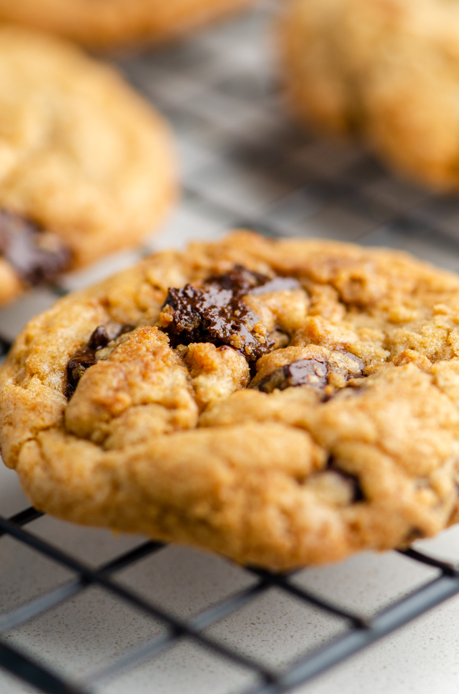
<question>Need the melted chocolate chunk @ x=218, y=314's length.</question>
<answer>That's around 0.8 inches.</answer>
